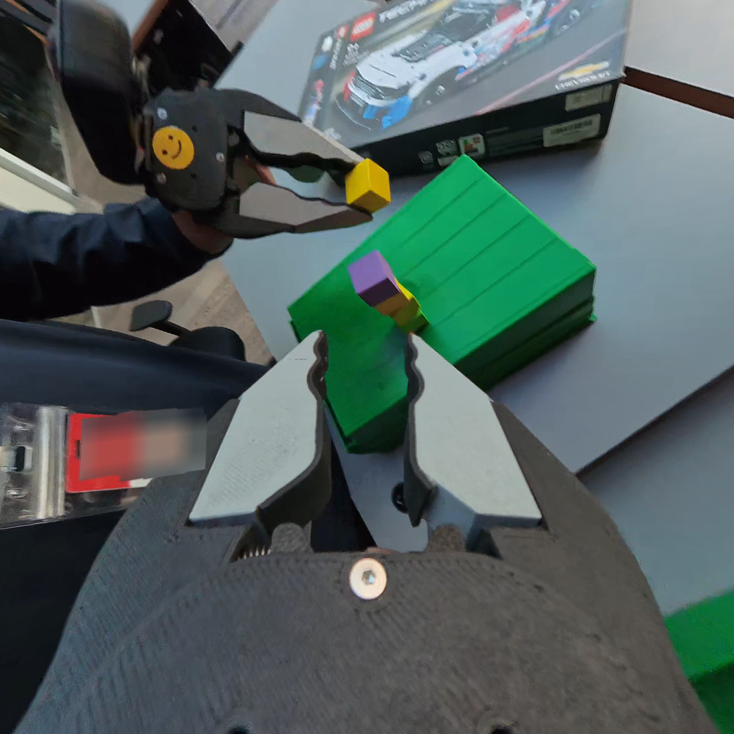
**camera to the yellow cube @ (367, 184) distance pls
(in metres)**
0.226 metres

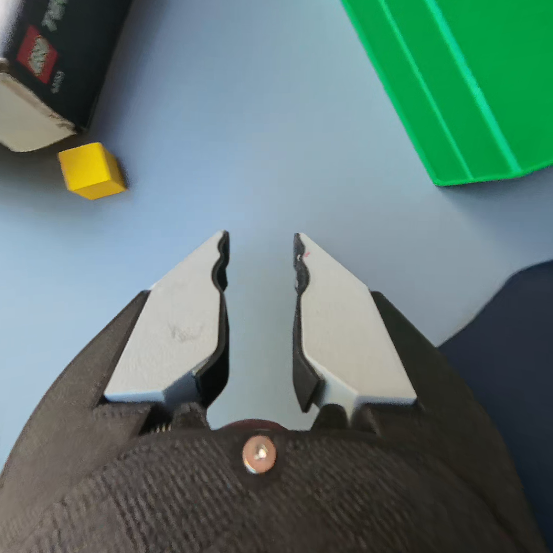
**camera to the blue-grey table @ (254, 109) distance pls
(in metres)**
0.201 metres

